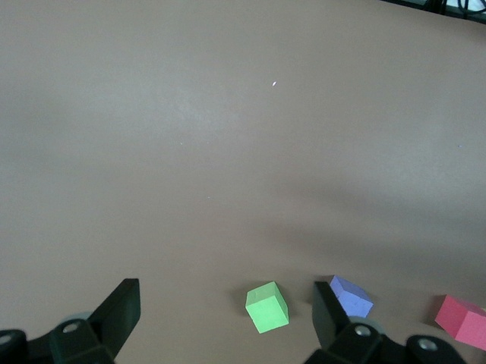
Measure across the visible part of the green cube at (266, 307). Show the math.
Physical size ≈ 7.8 cm
Edges: (257, 288), (276, 327)
Size in pixels = √((276 − 257)² + (327 − 288)²) = 43 px
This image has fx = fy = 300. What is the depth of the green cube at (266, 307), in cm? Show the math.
Depth = focal length × physical size / size in pixels = 300 × 7.8 / 43 = 54.4 cm
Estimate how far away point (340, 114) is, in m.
0.543
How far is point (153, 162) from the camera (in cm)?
57.3
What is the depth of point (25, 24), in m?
0.553
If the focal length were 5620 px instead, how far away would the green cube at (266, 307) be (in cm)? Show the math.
Depth = focal length × physical size / size in pixels = 5620 × 7.8 / 43 = 1019.4 cm
